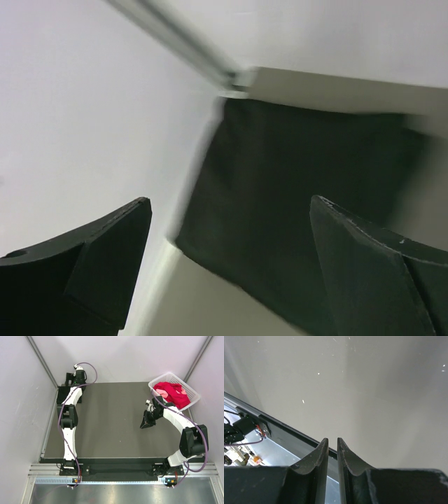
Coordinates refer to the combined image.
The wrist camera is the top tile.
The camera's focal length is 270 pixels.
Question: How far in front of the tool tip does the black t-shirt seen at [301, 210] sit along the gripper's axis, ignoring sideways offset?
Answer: Approximately 5.8 cm

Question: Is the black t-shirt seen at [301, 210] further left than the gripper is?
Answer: Nope

